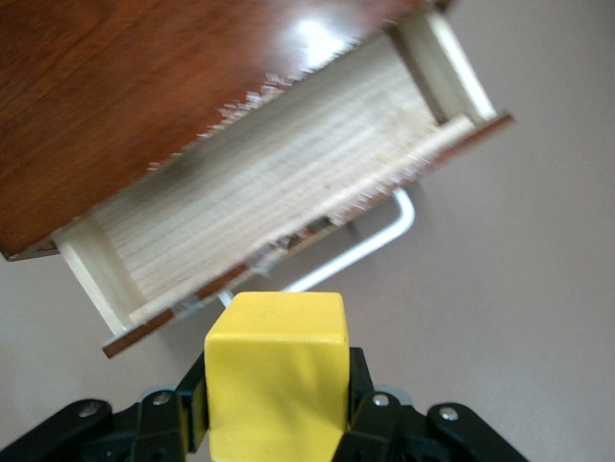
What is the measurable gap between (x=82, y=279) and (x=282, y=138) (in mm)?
184

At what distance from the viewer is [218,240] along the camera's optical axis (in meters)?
0.31

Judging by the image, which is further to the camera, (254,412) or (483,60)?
(483,60)

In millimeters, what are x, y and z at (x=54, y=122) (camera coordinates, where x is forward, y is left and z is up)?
(224, 156, 67)

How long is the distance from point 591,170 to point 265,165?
400 millimetres

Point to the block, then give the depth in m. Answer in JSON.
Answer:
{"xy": [276, 370], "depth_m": 0.136}

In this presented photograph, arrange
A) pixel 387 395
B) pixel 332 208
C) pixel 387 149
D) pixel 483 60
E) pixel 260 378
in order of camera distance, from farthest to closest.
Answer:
pixel 483 60 > pixel 387 149 > pixel 332 208 > pixel 260 378 > pixel 387 395

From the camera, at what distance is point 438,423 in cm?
10.3

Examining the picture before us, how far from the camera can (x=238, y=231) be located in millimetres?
312

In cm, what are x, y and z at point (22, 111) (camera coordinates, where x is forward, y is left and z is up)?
(22.4, 17.5, 7.4)

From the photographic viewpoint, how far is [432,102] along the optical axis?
0.998 feet

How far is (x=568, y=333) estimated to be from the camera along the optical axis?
0.45m

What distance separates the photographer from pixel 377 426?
102 mm

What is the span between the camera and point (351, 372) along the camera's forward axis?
0.13m

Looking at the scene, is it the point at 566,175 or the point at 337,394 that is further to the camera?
the point at 566,175

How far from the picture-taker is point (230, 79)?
22.0 cm

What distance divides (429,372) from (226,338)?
1.275ft

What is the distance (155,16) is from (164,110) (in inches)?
2.17
